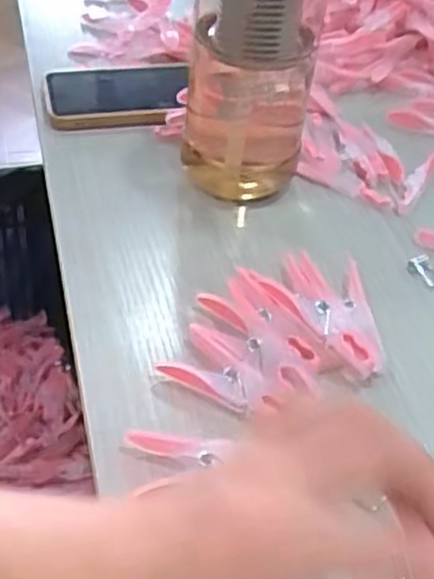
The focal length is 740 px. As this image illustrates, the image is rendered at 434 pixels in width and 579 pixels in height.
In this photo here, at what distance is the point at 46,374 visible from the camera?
1.066 metres

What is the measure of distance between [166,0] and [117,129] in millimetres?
190

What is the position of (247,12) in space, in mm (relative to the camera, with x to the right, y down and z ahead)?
(18, -162, 425)

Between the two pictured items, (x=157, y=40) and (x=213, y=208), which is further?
(x=157, y=40)

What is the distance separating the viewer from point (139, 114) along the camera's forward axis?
56.0cm

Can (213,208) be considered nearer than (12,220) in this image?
Yes

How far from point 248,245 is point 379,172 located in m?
0.118

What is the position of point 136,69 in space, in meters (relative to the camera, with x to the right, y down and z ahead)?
(-0.067, -0.184, 0.606)

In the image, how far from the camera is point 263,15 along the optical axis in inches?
16.67

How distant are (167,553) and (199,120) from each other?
0.352m

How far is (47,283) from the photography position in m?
1.205

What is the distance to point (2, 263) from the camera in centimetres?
117.4

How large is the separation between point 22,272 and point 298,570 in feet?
3.366

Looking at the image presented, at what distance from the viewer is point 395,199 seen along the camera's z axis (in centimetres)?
50.5

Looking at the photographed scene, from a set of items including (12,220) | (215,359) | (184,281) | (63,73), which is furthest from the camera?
(12,220)

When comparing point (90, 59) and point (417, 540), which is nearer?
point (417, 540)

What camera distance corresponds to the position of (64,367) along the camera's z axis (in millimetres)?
1072

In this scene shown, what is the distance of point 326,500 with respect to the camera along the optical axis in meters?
0.234

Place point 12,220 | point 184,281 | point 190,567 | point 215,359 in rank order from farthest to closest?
point 12,220
point 184,281
point 215,359
point 190,567

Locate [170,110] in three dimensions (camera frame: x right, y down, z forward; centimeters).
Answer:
(-3.6, -13.7, 55.7)

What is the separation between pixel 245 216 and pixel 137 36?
9.70 inches

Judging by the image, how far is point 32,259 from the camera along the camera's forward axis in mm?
1181

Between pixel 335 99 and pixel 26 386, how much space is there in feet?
2.121
